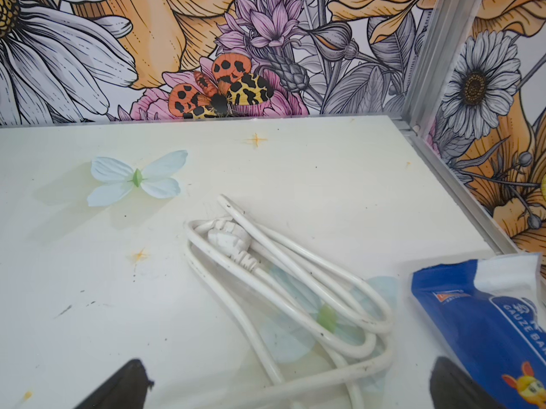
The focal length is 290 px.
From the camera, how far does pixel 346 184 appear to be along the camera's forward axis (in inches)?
12.52

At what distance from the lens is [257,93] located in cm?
44.2

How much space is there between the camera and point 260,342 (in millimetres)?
190

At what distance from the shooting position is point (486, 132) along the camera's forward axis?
350mm

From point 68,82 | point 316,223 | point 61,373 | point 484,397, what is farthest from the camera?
point 68,82

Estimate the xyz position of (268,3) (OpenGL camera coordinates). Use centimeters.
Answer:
(-0.4, 24.0, -36.8)

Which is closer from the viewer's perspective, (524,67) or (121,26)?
(524,67)

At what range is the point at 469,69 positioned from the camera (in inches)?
14.62

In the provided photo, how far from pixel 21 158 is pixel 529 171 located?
0.569 meters

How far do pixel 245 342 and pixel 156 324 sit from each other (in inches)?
2.55

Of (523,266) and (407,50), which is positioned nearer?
(523,266)

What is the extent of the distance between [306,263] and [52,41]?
0.406 meters

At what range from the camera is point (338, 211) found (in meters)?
0.288

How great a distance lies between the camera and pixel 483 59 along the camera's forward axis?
346 mm

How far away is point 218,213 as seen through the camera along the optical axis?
0.936 feet

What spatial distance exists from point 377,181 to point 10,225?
1.196 ft

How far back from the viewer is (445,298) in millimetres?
194

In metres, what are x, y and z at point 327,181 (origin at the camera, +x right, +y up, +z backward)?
(0.063, 0.024, -0.323)

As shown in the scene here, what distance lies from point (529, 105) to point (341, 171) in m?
0.206

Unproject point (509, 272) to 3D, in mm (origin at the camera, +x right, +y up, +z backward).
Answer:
(175, -47, -202)

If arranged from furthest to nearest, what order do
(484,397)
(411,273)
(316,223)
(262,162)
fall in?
(262,162) → (316,223) → (411,273) → (484,397)

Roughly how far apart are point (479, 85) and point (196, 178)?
1.216 feet

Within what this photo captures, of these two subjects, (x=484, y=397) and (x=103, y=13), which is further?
(x=103, y=13)
